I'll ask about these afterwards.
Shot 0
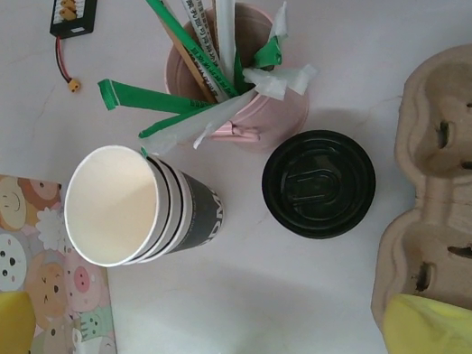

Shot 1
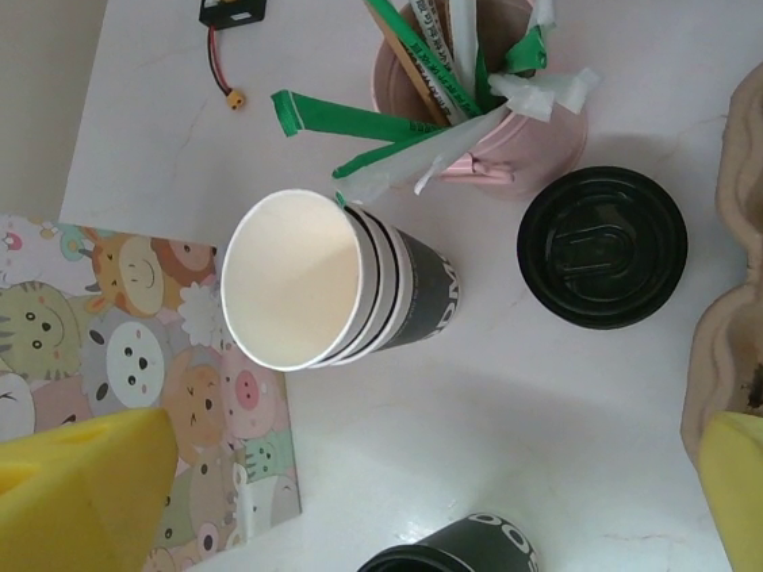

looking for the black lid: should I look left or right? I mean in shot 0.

Right.

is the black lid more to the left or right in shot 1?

Right.

